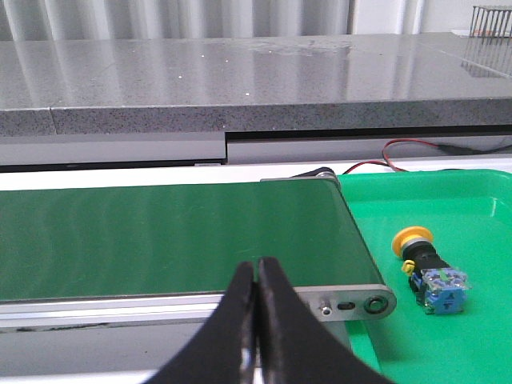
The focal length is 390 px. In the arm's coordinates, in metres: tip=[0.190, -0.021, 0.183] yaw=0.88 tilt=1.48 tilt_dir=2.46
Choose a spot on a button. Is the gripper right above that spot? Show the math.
Button: pixel (426, 268)
Going straight down, the gripper lands: below the image
Offset right in the image ≈ 0.135 m
Offset up in the image ≈ 0.177 m
Image right, in the arm's axes = (cos(yaw), sin(yaw)) = (cos(0.88), sin(0.88)) = (0.637, 0.771)
Image up, in the arm's axes = (-sin(yaw), cos(yaw)) = (-0.771, 0.637)
Move = offset right · image right + offset up · image up = 0.135 · (0.637, 0.771) + 0.177 · (-0.771, 0.637) = (-0.050, 0.217) m
Target = tip + move = (0.190, -0.021) + (-0.050, 0.217) = (0.140, 0.196) m
Length of the move = √((-0.050)² + 0.217²) = 0.223 m
Lined up (within 0.02 m)? 0.223 ≥ 0.02, so no
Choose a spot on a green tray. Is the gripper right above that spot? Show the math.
Green tray: pixel (480, 337)
Going straight down, the gripper lands: below the image
Offset right in the image ≈ 0.165 m
Offset up in the image ≈ 0.132 m
Image right, in the arm's axes = (cos(yaw), sin(yaw)) = (cos(0.88), sin(0.88)) = (0.637, 0.771)
Image up, in the arm's axes = (-sin(yaw), cos(yaw)) = (-0.771, 0.637)
Move = offset right · image right + offset up · image up = 0.165 · (0.637, 0.771) + 0.132 · (-0.771, 0.637) = (0.003, 0.211) m
Target = tip + move = (0.190, -0.021) + (0.003, 0.211) = (0.193, 0.190) m
Length of the move = √(0.003² + 0.211²) = 0.211 m
Lined up (within 0.02 m)? 0.211 ≥ 0.02, so no
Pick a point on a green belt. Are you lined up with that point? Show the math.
Green belt: pixel (169, 241)
Going straight down, the gripper lands: below the image
Offset right in the image ≈ -0.072 m
Offset up in the image ≈ 0.166 m
Image right, in the arm's axes = (cos(yaw), sin(yaw)) = (cos(0.88), sin(0.88)) = (0.637, 0.771)
Image up, in the arm's axes = (-sin(yaw), cos(yaw)) = (-0.771, 0.637)
Move = offset right · image right + offset up · image up = -0.072 · (0.637, 0.771) + 0.166 · (-0.771, 0.637) = (-0.174, 0.050) m
Target = tip + move = (0.190, -0.021) + (-0.174, 0.050) = (0.016, 0.029) m
Length of the move = √((-0.174)² + 0.050²) = 0.181 m
Lined up (within 0.02 m)? 0.181 ≥ 0.02, so no
